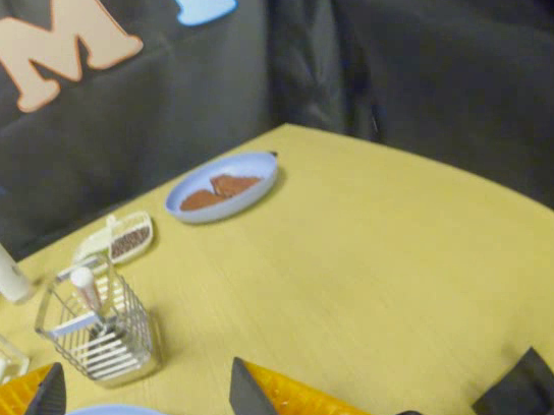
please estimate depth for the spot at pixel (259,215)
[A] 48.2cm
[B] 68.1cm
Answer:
[A]
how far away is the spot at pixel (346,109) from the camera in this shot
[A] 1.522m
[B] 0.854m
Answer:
[B]
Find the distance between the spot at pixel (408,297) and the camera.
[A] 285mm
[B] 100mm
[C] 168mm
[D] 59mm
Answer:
[A]
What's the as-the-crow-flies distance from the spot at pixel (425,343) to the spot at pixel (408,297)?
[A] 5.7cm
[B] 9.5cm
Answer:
[A]
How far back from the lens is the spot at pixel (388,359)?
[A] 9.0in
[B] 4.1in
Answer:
[A]
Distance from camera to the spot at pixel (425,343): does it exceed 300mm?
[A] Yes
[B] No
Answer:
[B]
